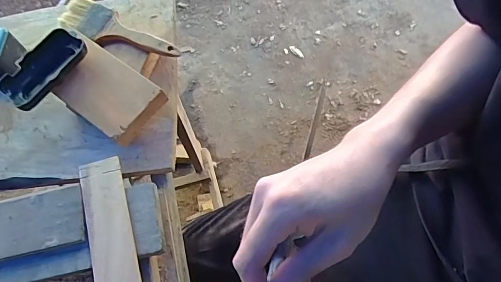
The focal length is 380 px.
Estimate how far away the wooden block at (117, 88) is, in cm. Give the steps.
Opposite edges: (70, 31), (167, 100)
Actual size ~ 14.7 cm
Apparent size = sqrt((167 - 70)**2 + (100 - 31)**2) = 119 px
Distance from the camera = focal length * actual size / apparent size = 380 * 14.7 / 119 = 46.9 cm
